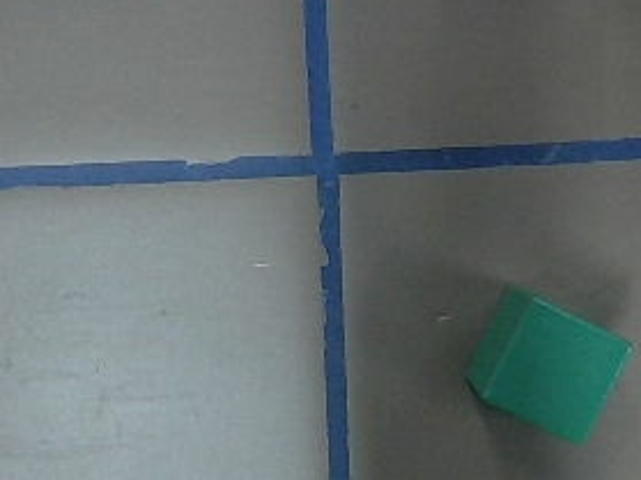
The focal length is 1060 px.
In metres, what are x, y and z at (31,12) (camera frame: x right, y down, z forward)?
(-0.129, -0.101, 0.481)

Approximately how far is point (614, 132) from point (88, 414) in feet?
0.91

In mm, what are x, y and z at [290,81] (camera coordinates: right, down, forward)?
(-14, -72, 486)

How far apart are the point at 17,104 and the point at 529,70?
232 millimetres

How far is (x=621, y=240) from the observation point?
0.50m

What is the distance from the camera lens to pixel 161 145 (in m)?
0.49

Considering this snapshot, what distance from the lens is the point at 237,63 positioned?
0.48m

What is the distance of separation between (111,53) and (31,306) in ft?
0.40

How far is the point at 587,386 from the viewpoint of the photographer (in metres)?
0.45

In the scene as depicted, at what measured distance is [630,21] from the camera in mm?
486

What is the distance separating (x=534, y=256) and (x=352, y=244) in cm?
8.5

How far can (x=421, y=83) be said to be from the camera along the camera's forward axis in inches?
19.18

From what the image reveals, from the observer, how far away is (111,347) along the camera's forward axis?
0.50 meters

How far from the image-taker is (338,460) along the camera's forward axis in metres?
0.50

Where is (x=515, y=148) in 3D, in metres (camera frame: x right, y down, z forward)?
(0.090, -0.042, 0.491)

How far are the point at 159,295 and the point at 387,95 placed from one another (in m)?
0.14

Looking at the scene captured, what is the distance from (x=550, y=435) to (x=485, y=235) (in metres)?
0.10

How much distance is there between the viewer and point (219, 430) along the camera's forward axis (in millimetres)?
501
